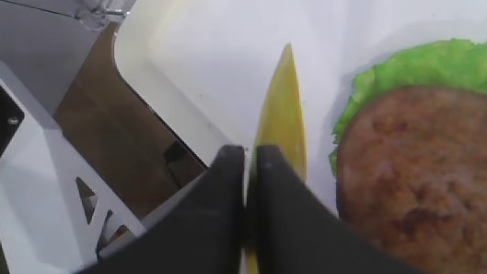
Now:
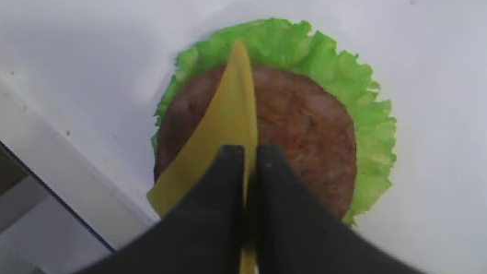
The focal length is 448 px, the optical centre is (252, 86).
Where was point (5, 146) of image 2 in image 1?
[197, 157]
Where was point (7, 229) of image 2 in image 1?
hidden
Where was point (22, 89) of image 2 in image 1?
[208, 108]
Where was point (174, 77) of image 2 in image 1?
[351, 97]
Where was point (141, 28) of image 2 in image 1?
[314, 53]
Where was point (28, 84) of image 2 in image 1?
[213, 104]
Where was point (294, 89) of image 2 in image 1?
[485, 109]
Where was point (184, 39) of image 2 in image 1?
[356, 62]
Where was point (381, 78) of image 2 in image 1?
out of view
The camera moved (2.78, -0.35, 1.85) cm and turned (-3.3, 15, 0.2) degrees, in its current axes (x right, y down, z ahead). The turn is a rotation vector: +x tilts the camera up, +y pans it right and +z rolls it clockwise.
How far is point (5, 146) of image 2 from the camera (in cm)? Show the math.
Match in image 1: (197, 157)
Lens distortion: small
Without the rotation = (197, 157) rotated by (3.3, -15, -0.2) degrees = (72, 135)
Parallax in x = 72 - 5 = 67 px
Pixels from centre = 72 - 252 = -180 px
Depth = (focal length * move right - pixels from centre * move ahead) / parallax = (448 * 2.78 - (-180) * 1.85) / 67 = (1245.44 - (-333)) / 67 = 1578.44 / 67 = 23.6 cm
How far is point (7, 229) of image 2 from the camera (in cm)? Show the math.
Match in image 1: hidden, so can't triangulate
Depth by eye: about 52.5 cm
